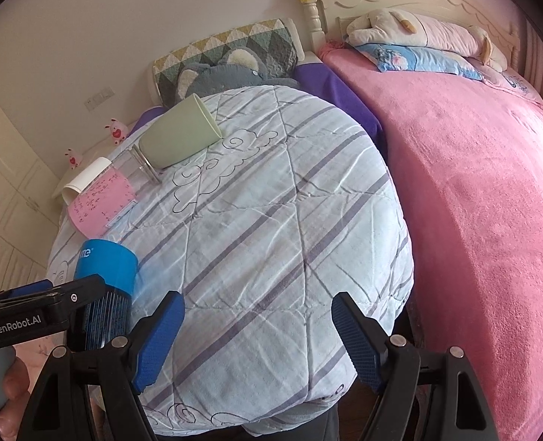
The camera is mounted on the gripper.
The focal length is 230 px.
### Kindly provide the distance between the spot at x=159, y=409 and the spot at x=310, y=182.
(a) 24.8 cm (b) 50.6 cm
(a) 24.8 cm

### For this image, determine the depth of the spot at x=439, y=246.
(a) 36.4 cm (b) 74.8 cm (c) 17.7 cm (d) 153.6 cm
(a) 36.4 cm

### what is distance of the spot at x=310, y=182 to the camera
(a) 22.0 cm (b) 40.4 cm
(a) 22.0 cm

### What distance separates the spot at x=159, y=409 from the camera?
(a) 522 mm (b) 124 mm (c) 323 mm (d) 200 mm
(b) 124 mm

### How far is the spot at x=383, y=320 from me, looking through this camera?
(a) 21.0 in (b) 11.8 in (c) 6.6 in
(c) 6.6 in

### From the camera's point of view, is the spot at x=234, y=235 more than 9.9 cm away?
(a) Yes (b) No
(a) Yes

